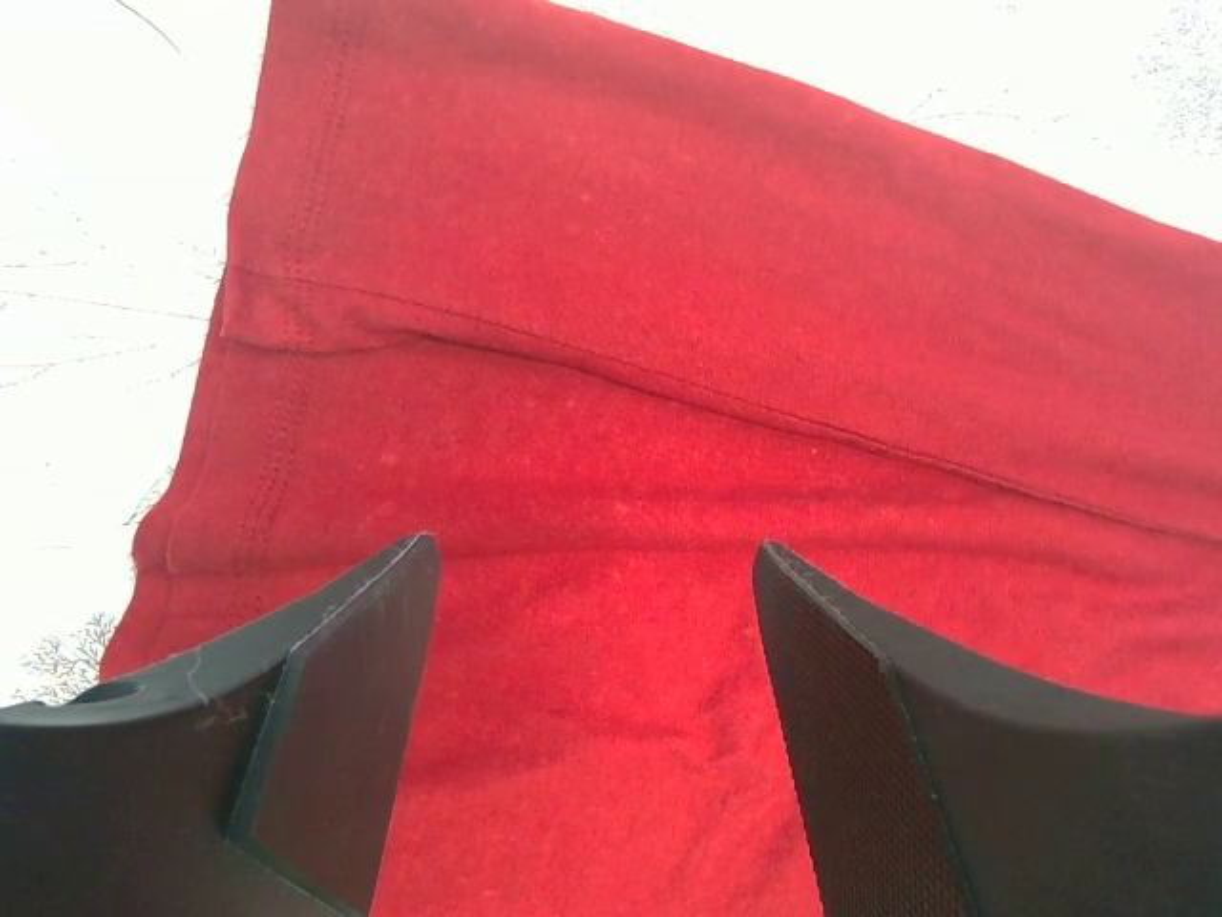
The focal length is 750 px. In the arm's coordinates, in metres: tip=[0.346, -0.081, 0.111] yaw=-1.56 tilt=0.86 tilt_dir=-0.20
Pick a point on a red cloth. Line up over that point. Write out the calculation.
Red cloth: at (596, 304)
Where the gripper would land: (527, 509)
Offset right in the picture ≈ 0.021 m
Offset up in the picture ≈ 0.064 m
Picture right, in the arm's axes = (cos(yaw), sin(yaw)) = (cos(-1.56), sin(-1.56)) = (0.011, -1.000)
Picture up, in the arm's axes = (-sin(yaw), cos(yaw)) = (1.000, 0.011)
Move = offset right × picture right + offset up × picture up = 0.021 × (0.011, -1.000) + 0.064 × (1.000, 0.011) = (0.064, -0.020) m
Goal = tip + move = (0.346, -0.081) + (0.064, -0.020) = (0.410, -0.101) m
Distance to move = √(0.064² + (-0.020)²) = 0.067 m
Already lined up (within 0.02 m)? 0.067 ≥ 0.02, so no
